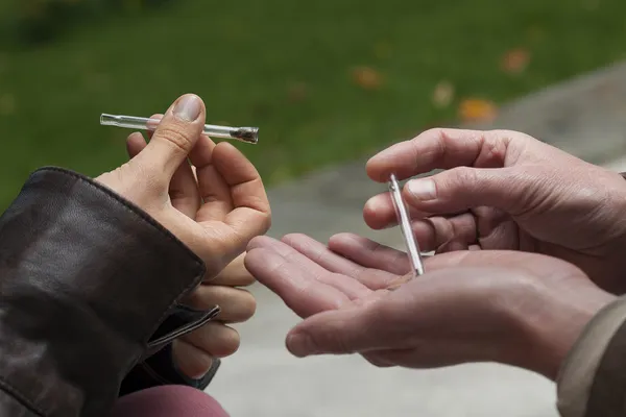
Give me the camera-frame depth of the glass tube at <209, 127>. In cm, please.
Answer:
71.4
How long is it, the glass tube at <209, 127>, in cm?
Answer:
8.7
